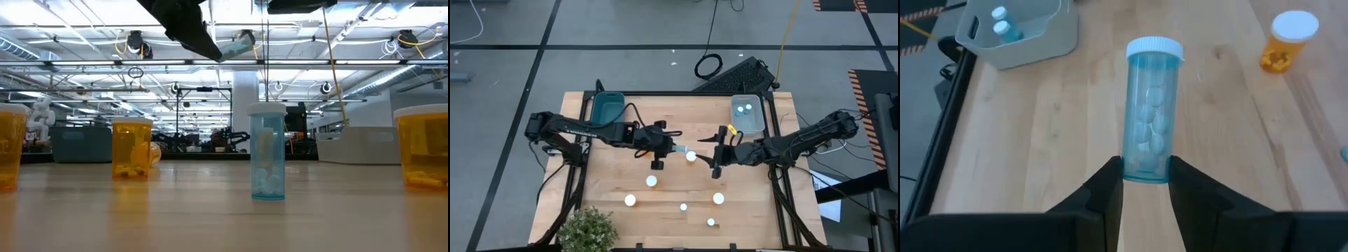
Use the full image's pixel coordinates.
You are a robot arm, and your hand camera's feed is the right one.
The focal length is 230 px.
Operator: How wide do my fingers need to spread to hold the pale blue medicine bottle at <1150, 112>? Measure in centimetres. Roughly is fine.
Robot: Approximately 2 centimetres.
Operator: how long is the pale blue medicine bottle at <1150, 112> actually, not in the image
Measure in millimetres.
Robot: Somewhere around 61 millimetres.
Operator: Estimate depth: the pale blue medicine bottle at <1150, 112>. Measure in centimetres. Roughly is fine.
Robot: Its depth is about 10 centimetres.
